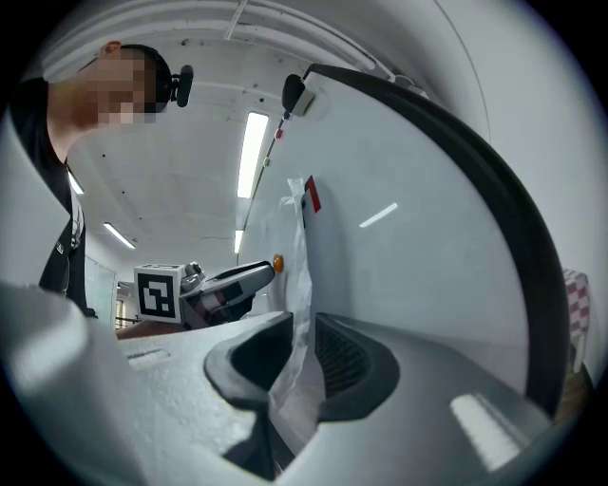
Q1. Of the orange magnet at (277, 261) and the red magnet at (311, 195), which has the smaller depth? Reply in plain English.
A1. Pretty sure it's the red magnet.

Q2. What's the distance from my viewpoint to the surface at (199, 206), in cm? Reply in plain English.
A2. I'd say 307.4 centimeters.

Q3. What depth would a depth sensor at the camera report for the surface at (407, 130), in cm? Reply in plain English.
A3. Around 6.9 centimeters.

